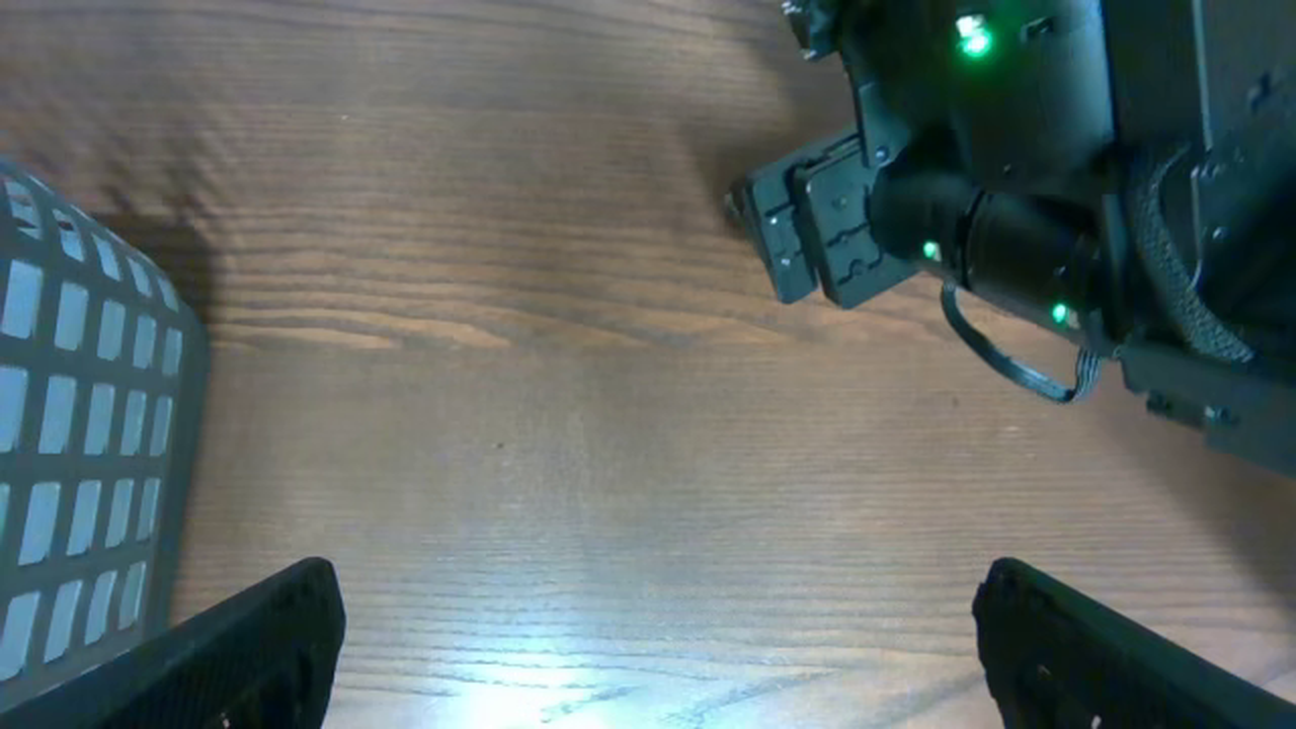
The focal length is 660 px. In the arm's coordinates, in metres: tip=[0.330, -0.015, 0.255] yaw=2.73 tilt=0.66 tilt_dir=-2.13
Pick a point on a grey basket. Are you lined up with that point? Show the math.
Grey basket: pixel (102, 333)
Spot straight below the gripper: (597, 523)
Error right in the picture ≈ -0.193 m
Error up in the picture ≈ 0.074 m
Picture right, in the arm's axes = (cos(yaw), sin(yaw)) = (cos(2.73), sin(2.73)) = (-0.916, 0.400)
Picture up, in the arm's axes = (-sin(yaw), cos(yaw)) = (-0.400, -0.916)
Move = error right × picture right + error up × picture up = -0.193 × (-0.916, 0.400) + 0.074 × (-0.400, -0.916) = (0.147, -0.145) m
New position = tip + move = (0.330, -0.015) + (0.147, -0.145) = (0.477, -0.160) m
Distance to move = √(0.147² + (-0.145)²) = 0.206 m
Lined up (within 0.02 m)? 0.206 ≥ 0.02, so no
